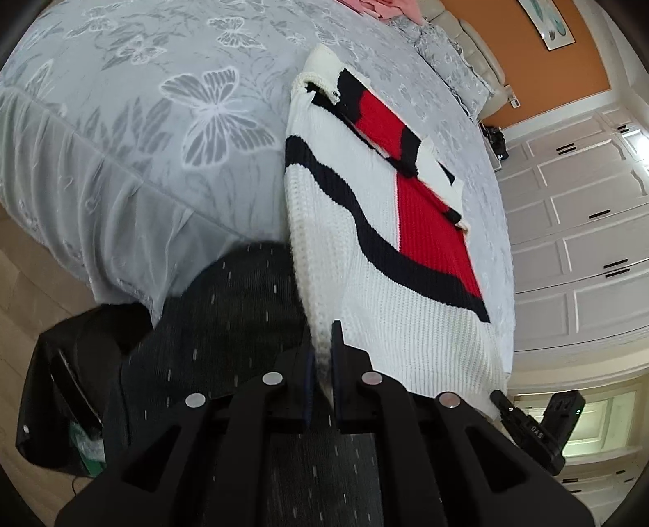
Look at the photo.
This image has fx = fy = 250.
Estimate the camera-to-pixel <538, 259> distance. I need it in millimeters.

1322 mm.

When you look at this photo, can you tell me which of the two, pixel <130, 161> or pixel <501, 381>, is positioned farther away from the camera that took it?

Pixel <501, 381>.

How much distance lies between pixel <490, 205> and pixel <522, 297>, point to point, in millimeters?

948 mm.

